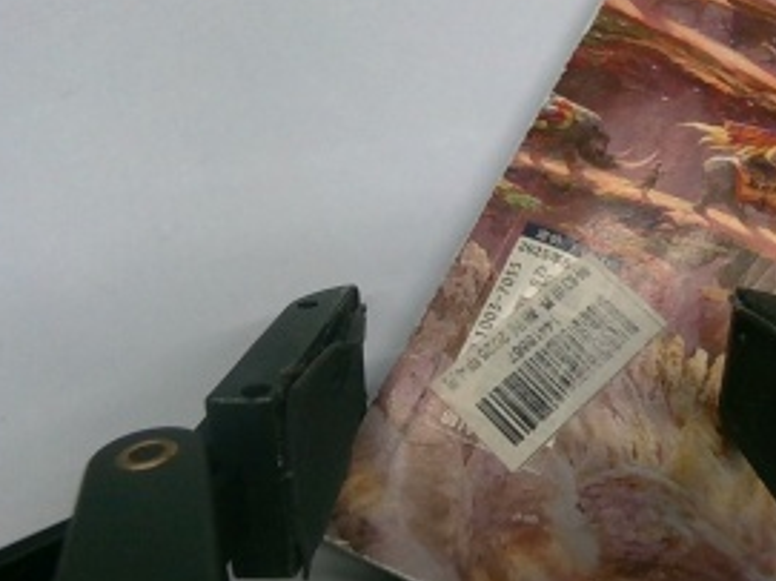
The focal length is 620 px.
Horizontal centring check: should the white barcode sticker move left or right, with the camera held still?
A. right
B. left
B
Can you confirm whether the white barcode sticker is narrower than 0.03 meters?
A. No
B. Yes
B
